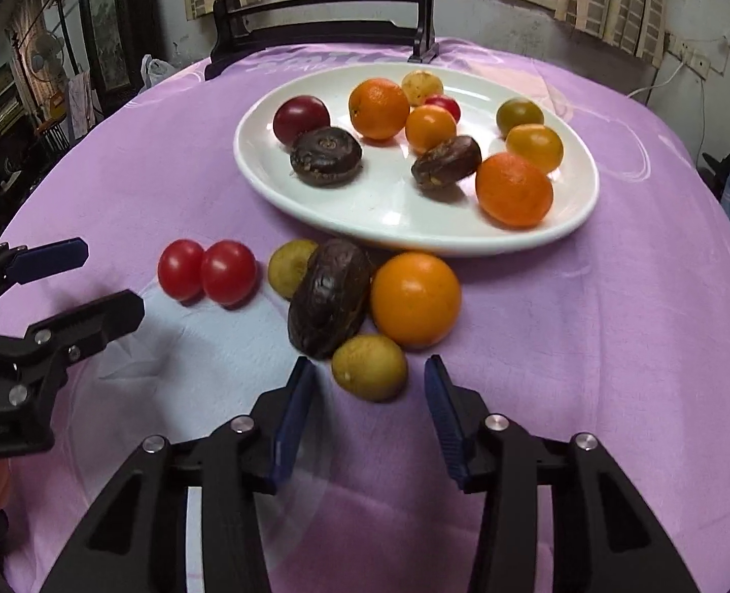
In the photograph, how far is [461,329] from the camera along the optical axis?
133 mm

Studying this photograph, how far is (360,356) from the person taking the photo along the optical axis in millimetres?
106

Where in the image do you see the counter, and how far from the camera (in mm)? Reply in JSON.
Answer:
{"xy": [602, 339], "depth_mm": 121}

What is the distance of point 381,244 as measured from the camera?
0.404ft

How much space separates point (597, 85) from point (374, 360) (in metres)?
0.550

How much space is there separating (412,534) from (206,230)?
189 mm

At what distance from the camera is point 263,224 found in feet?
0.558

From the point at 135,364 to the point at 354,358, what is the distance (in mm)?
118

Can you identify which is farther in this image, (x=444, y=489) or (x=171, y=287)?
(x=171, y=287)

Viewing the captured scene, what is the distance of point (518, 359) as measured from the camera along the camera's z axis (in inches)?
4.84

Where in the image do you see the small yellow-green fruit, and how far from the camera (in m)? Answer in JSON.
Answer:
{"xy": [369, 367], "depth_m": 0.104}

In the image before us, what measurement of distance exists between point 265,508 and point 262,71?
0.458m

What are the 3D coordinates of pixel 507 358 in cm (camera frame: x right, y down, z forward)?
(6.1, 2.7, 12.4)

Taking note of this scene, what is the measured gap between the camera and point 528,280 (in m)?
0.144

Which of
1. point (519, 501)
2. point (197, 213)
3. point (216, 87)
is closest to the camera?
point (519, 501)

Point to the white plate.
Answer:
(389, 228)

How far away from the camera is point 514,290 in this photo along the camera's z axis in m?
0.142

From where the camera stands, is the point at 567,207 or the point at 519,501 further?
the point at 567,207

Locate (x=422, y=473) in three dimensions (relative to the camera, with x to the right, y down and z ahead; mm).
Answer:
(21, 66, 101)

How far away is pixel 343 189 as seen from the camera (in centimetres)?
17.6
